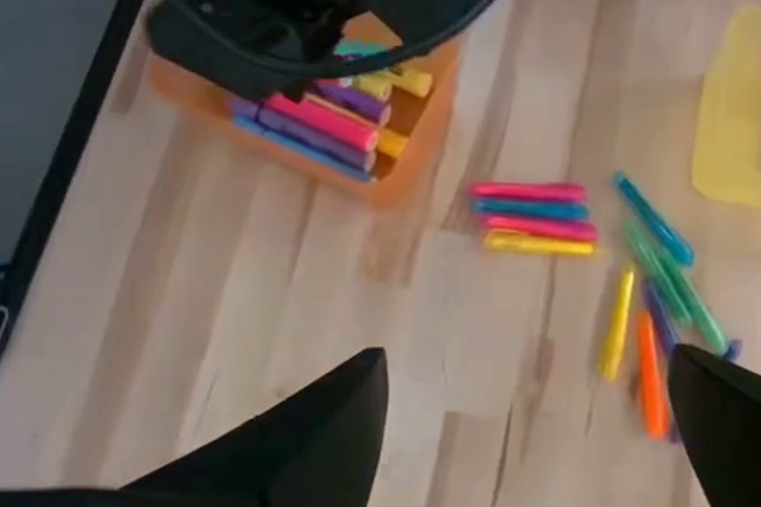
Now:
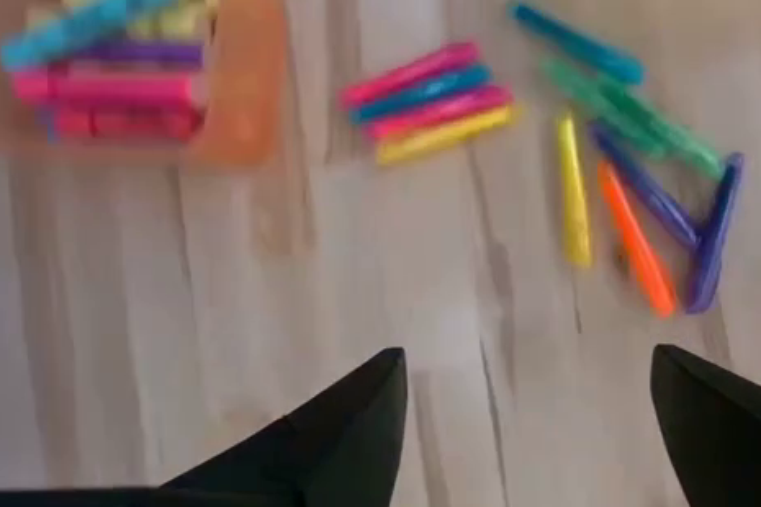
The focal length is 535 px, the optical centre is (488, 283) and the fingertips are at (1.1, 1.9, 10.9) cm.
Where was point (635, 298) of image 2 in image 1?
[636, 418]
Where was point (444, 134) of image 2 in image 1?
[539, 244]
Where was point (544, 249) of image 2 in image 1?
[583, 356]
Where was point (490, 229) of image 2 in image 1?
[547, 326]
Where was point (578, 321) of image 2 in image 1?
[589, 420]
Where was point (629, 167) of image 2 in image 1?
[663, 322]
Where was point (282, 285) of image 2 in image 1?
[369, 304]
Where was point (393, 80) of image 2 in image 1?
[517, 192]
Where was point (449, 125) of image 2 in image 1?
[545, 239]
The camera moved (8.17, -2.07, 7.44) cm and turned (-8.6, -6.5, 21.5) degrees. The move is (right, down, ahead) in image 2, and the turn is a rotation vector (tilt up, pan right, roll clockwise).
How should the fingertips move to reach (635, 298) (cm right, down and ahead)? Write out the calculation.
Same point in image 1: (636, 418)
Lens distortion: small
With the camera's turn undone = (636, 418) rotated by (8.6, 6.5, -21.5) degrees = (725, 265)
Disparity in x = 725 - 635 = 90 px
Pixels from centre = 725 - 488 = 237 px
Depth = (focal length * move right - pixels from centre * move ahead) / disparity = (535 * 8.17 - 237 * 7.44) / 90 = (4370.95 - 1763.28) / 90 = 2607.67 / 90 = 29.0 cm
Right of the camera = (x - centre x) * depth / focal length = (635 - 488) * 29.0 / 535 = 8.0 cm
Down from the camera = (y - centre y) * depth / focal length = (298 - 283) * 29.0 / 535 = 0.8 cm
From the fingertips = (right, down, depth) - fingertips = (8.0, 0.8, 29.0) - (1.1, 1.9, 10.9) = (6.9, -1.1, 18.1) cm
Between the fingers? no
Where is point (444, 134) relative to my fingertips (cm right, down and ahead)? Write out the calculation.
Same point in image 1: (539, 244)
Lens distortion: small
With the camera's turn undone = (539, 244) rotated by (8.6, 6.5, -21.5) degrees = (568, 134)
Disparity in x = 568 - 444 = 124 px
Pixels from centre = 568 - 488 = 80 px
Depth = (focal length * move right - pixels from centre * move ahead) / disparity = (535 * 8.17 - 80 * 7.44) / 124 = (4370.95 - 595.2) / 124 = 3775.75 / 124 = 30.4 cm
Right of the camera = (x - centre x) * depth / focal length = (444 - 488) * 30.4 / 535 = -2.5 cm
Down from the camera = (y - centre y) * depth / focal length = (134 - 283) * 30.4 / 535 = -8.5 cm
From the fingertips = (right, down, depth) - fingertips = (-2.5, -8.5, 30.4) - (1.1, 1.9, 10.9) = (-3.6, -10.4, 19.5) cm
Between the fingers? no
